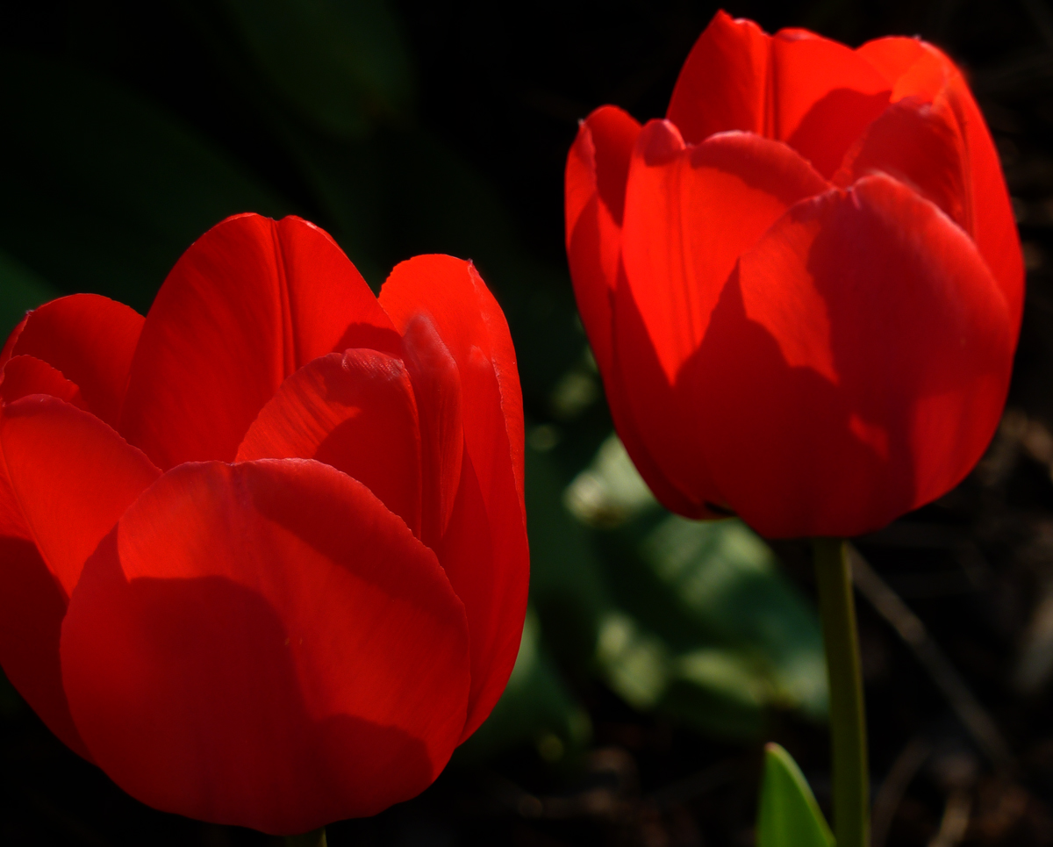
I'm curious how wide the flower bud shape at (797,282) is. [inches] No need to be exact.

about 2 inches

